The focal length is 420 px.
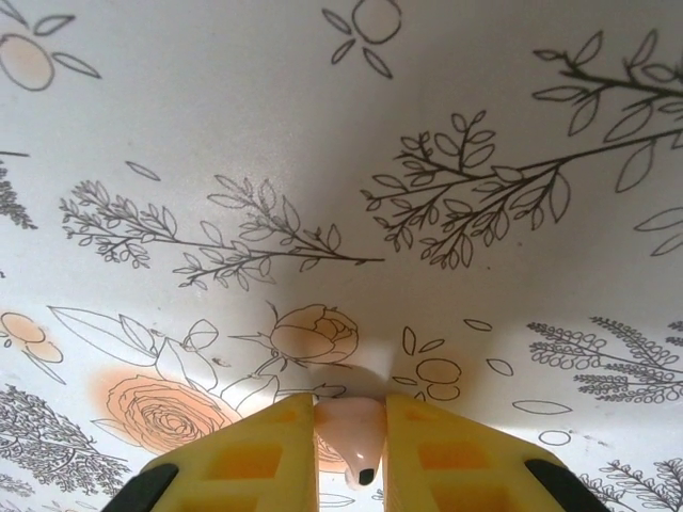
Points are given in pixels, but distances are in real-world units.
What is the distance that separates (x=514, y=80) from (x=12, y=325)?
0.119 m

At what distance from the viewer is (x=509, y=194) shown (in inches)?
2.39

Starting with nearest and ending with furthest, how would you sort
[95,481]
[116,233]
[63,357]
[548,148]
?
[548,148]
[116,233]
[63,357]
[95,481]

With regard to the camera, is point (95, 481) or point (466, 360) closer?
point (466, 360)

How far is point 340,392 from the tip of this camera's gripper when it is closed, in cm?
0.5

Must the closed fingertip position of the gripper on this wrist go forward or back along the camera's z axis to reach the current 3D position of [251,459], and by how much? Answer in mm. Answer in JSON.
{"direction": "back", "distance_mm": 22}

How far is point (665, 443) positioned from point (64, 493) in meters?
0.193

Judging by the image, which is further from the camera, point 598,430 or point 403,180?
point 598,430

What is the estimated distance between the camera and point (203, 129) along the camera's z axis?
63 millimetres

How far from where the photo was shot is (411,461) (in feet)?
0.208

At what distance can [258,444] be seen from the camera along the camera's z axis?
2.79 inches

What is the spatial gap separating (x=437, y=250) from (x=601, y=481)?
0.251ft

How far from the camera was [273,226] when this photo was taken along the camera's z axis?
0.071 m

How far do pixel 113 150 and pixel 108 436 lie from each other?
0.098 metres

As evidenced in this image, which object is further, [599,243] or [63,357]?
[63,357]

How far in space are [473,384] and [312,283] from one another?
1.56 inches

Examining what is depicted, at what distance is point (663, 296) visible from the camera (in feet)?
0.217

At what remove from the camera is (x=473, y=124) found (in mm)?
56

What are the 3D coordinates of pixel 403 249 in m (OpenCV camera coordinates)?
(0.010, -0.001, 0.069)

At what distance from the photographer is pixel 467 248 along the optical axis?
67 millimetres

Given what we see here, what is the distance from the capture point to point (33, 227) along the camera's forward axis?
8.0 centimetres

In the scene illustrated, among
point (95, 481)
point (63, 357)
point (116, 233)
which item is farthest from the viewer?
point (95, 481)

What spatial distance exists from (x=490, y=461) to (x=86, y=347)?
92mm

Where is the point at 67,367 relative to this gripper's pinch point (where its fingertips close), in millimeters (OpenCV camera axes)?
(-72, -7, 13)

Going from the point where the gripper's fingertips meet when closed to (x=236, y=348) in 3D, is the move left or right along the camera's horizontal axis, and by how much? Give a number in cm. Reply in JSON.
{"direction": "left", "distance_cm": 2.5}

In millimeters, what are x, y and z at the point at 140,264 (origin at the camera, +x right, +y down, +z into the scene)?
(-40, 2, 81)

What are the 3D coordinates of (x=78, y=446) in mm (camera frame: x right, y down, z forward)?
(-85, 61, 131)
